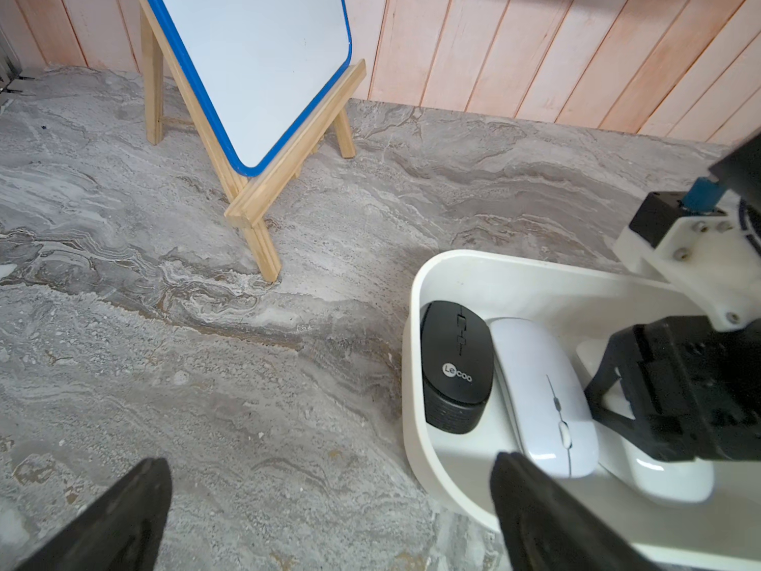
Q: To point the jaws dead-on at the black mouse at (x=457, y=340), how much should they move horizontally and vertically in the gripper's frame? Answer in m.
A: The in-plane displacement from the gripper axis to the black mouse at (x=457, y=340) amounts to 0.092 meters to the right and 0.067 meters down.
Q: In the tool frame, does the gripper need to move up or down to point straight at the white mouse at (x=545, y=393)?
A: In the gripper's frame, the vertical direction toward the white mouse at (x=545, y=393) is down.
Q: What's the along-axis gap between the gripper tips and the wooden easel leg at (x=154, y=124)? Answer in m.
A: The wooden easel leg at (x=154, y=124) is 0.317 meters ahead.
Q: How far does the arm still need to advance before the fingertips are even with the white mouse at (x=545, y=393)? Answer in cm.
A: 11.6 centimeters ahead.
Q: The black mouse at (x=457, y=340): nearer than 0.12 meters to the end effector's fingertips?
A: Nope.
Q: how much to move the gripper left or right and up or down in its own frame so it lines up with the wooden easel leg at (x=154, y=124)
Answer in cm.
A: To line the gripper up with the wooden easel leg at (x=154, y=124) in its own frame, it should move 18.1 centimeters to the left and 5.6 centimeters up.
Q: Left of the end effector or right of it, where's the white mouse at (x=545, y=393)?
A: Should be right.
